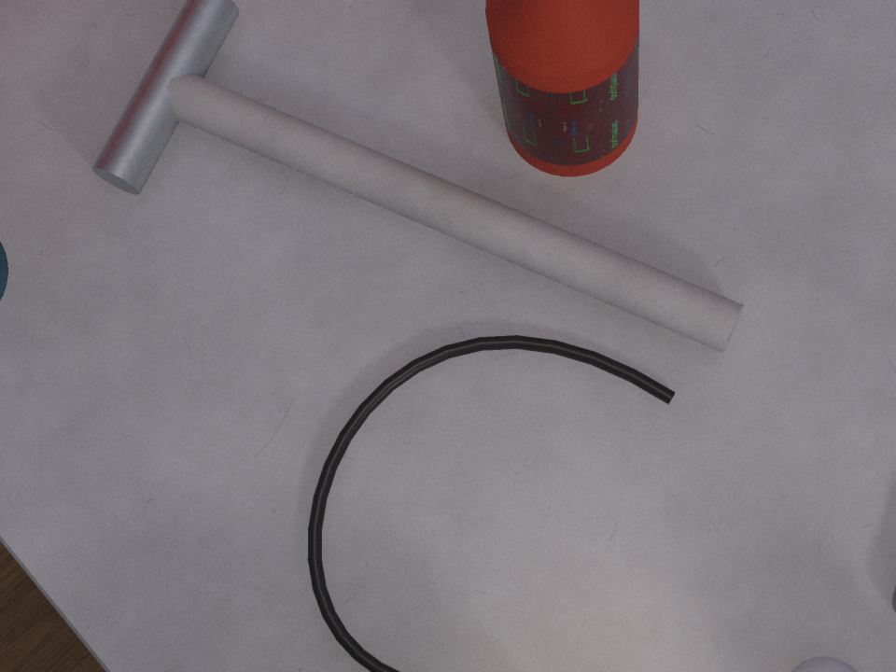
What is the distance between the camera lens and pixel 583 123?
0.75 meters

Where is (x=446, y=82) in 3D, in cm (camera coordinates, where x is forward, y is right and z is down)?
(83.1, -0.1, -13.0)

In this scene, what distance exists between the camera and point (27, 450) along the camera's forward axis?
0.80m

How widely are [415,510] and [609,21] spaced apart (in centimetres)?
24.6

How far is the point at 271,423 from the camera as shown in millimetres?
791

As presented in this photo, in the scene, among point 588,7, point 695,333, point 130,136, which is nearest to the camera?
point 588,7

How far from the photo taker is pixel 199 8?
32.62 inches

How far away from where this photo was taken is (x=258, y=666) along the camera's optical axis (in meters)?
0.76

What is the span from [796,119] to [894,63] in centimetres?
5.7

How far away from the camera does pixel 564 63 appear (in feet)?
2.28

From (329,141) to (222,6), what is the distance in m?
0.10

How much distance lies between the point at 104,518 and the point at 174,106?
20.9cm

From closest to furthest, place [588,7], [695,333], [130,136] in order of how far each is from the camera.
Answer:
[588,7] → [695,333] → [130,136]

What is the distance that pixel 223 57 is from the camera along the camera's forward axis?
84.9 centimetres

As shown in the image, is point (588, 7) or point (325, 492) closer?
point (588, 7)

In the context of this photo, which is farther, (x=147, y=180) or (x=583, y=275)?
(x=147, y=180)

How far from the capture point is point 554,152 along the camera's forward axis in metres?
0.78

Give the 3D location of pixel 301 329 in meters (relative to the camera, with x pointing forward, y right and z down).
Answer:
(0.803, -0.073, -0.003)

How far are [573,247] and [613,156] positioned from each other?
6.0 centimetres

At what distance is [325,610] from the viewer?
0.76m

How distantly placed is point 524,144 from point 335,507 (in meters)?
0.20

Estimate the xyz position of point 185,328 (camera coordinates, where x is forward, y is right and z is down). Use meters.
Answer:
(0.810, -0.131, -0.004)
